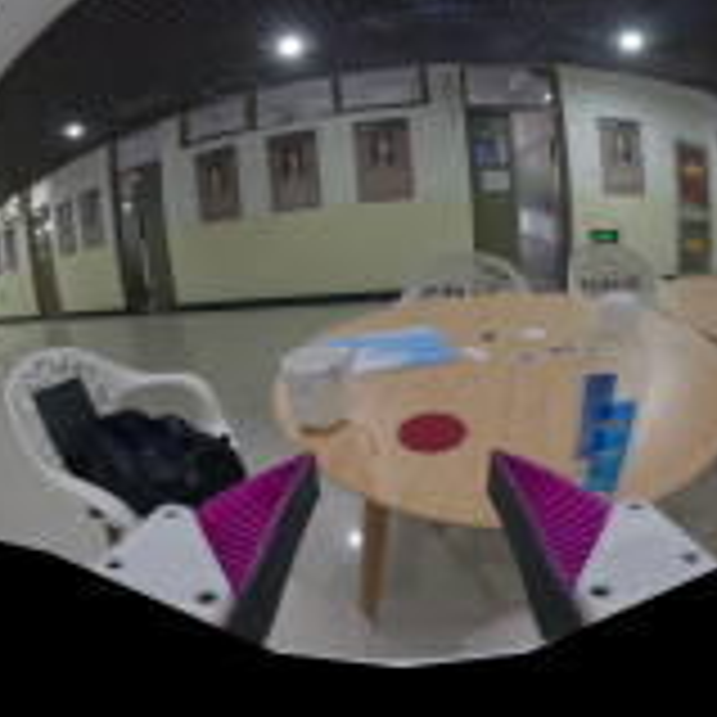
From the point at (326, 33), how far is the table seen at (462, 439), in feet? Tell me briefly.
Roughly 10.5 feet in a straight line.
How far off is the table seen at (462, 439) from whoever took this picture, in feet? Tell me briefly.
I'd estimate 1.6 feet.
Depth reading at the point at (178, 200), in feet? Tell me briefly.
It's about 13.3 feet away.
The point at (620, 173) is it farther from camera than the point at (119, 250)? Write 1 for yes and 0 for no.
0
